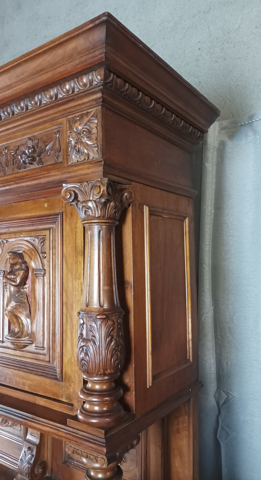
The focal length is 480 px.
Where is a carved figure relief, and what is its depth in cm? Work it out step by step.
Position in the image: (18, 301)
Opposite edges: (15, 250), (19, 348)
Span in pixels = sqrt((19 - 15)**2 + (348 - 250)**2) = 98 px
True span ~ 24.5 cm
Depth = focal length * true span / span in pixels = 480 * 24.5 / 98 = 120.0 cm
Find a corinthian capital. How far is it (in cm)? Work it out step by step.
Position in the image: (98, 199)
Opposite edges: (61, 196), (132, 200)
Span in pixels = sqrt((132 - 61)**2 + (200 - 196)**2) = 71 px
True span ~ 15.2 cm
Depth = focal length * true span / span in pixels = 480 * 15.2 / 71 = 102.8 cm
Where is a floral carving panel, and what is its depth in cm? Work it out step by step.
Position in the image: (83, 137)
Opposite edges: (80, 161), (86, 112)
Span in pixels = sqrt((86 - 80)**2 + (161 - 112)**2) = 49 px
True span ~ 11.0 cm
Depth = focal length * true span / span in pixels = 480 * 11.0 / 49 = 107.8 cm
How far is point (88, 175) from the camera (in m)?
1.06
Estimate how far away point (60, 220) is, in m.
1.14
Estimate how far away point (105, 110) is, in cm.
105.5
